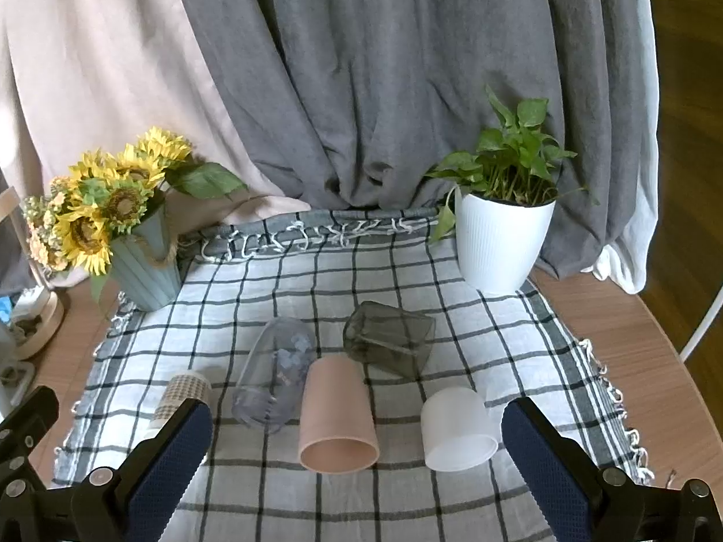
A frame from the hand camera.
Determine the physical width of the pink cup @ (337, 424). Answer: Somewhere near 66mm.
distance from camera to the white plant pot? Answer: About 423mm.
